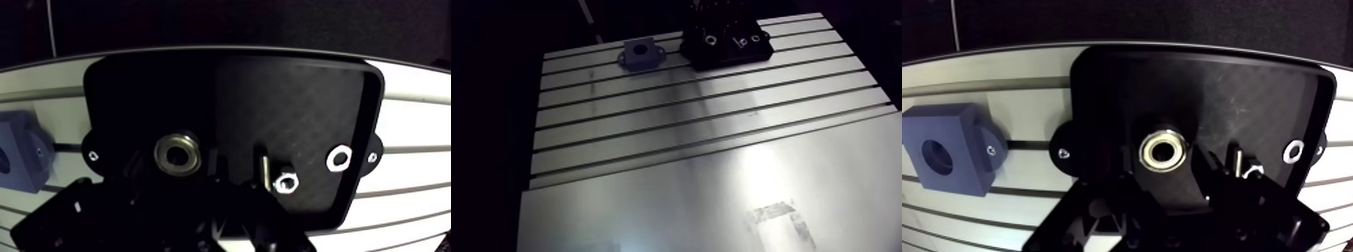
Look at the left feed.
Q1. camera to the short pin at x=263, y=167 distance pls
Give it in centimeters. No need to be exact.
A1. Approx. 18cm.

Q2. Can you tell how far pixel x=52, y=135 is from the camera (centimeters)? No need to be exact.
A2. Approx. 19cm.

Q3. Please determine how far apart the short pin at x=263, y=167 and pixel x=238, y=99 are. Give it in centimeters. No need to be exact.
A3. Approx. 5cm.

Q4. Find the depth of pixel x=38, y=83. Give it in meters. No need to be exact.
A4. Approx. 0.17m.

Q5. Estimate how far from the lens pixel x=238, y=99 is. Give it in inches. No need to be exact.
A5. Approx. 7in.

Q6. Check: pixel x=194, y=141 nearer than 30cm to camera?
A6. Yes.

